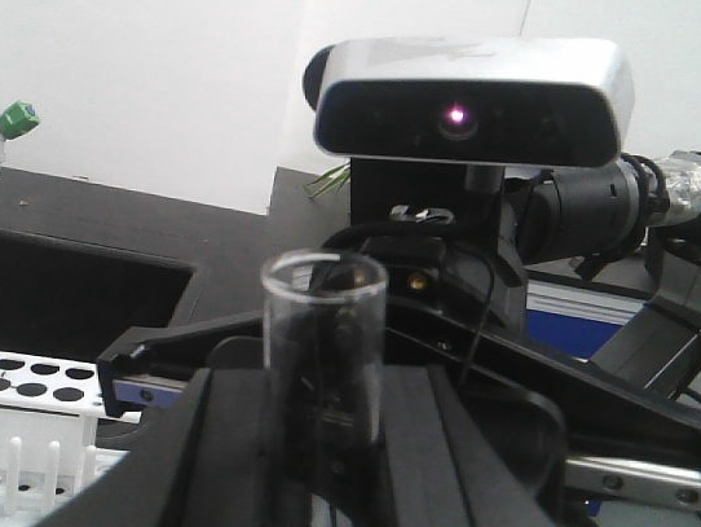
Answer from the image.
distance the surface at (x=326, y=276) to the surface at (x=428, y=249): 10.1 cm
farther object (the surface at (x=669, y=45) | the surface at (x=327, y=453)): the surface at (x=669, y=45)
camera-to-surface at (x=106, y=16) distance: 137.4 cm
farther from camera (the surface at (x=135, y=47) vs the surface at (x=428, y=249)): the surface at (x=135, y=47)
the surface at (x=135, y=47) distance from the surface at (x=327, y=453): 147.9 cm
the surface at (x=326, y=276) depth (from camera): 10.5 cm
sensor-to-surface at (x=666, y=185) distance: 36.9 cm
